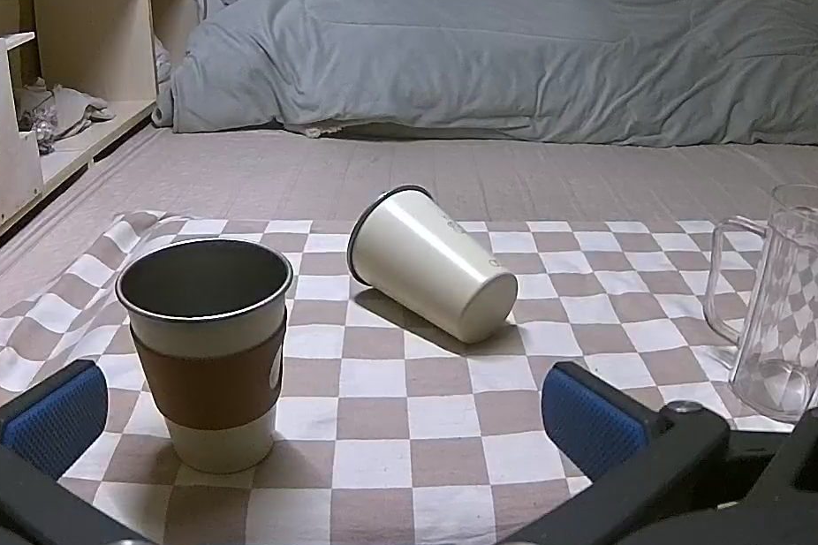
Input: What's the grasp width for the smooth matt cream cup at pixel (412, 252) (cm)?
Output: 6.6 cm.
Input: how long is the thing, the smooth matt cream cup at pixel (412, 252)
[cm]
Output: 12.3 cm.
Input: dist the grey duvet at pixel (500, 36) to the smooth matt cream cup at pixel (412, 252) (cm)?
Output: 82.8 cm.
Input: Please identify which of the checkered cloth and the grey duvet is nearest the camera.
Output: The checkered cloth.
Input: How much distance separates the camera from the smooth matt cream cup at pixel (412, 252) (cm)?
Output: 44.0 cm.
